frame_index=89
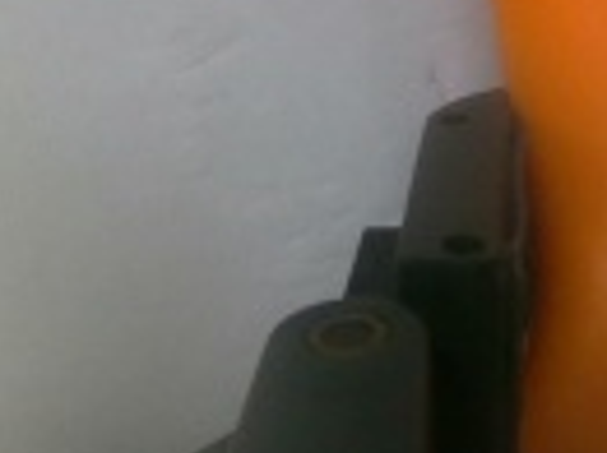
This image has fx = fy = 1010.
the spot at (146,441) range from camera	11.5 centimeters
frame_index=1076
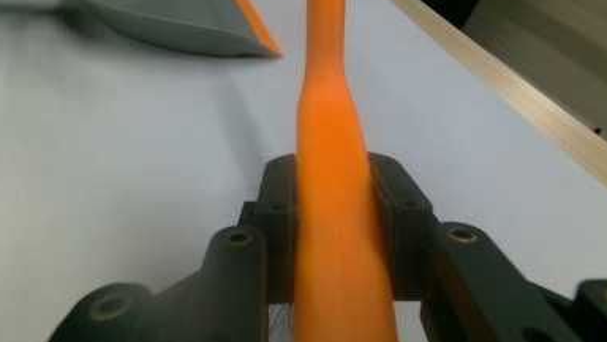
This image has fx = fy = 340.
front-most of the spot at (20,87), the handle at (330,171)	The handle at (330,171)
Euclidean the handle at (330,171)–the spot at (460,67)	28.5 centimeters
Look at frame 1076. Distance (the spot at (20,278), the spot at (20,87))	12.7 centimeters
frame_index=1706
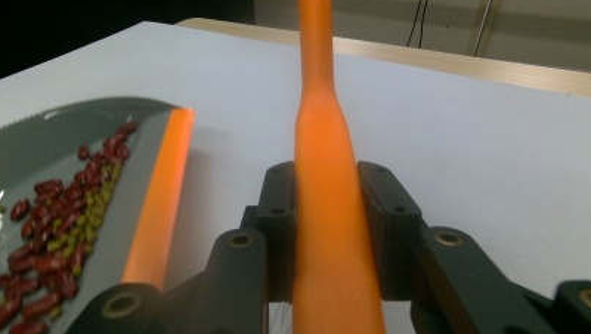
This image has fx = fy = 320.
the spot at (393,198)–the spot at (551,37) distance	145.7 centimeters
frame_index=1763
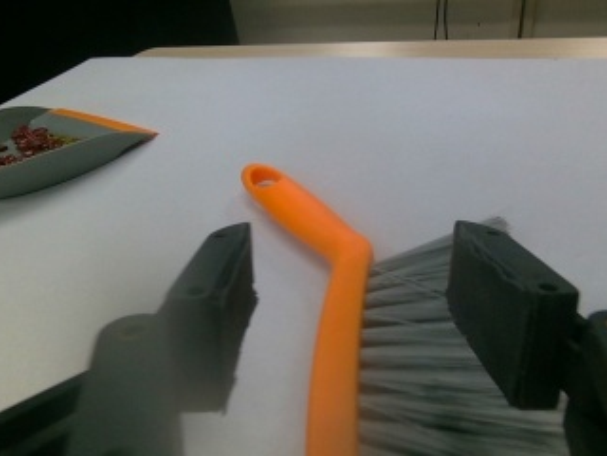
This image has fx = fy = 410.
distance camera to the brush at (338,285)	17.2 centimeters
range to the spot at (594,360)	6.1 centimeters
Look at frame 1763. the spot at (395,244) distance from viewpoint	19.6 centimeters
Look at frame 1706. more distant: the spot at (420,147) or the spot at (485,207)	The spot at (420,147)
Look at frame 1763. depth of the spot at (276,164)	27.4 centimeters
